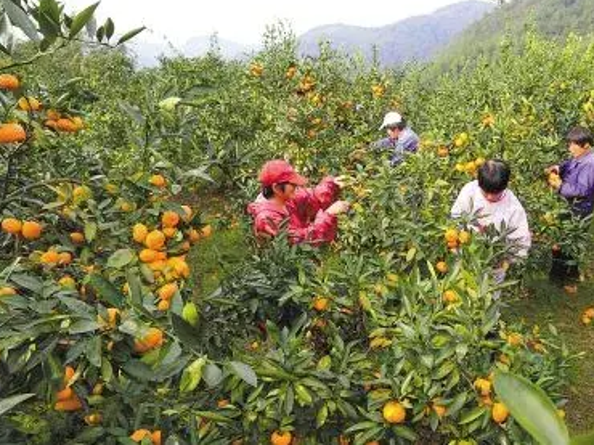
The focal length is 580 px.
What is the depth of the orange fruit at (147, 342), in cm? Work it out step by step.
Endpoints: (134, 347), (164, 333)
Actual size ≈ 8.1 cm
Size in the image = √((164 - 134)² + (347 - 333)²) = 33 px
Distance = focal length · actual size / size in the image = 580 · 8.1 / 33 = 142.4 cm
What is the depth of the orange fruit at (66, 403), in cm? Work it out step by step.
Endpoints: (55, 408), (80, 401)
Actual size ≈ 7.7 cm
Size in the image = √((80 - 55)² + (408 - 401)²) = 26 px
Distance = focal length · actual size / size in the image = 580 · 7.7 / 26 = 171.8 cm
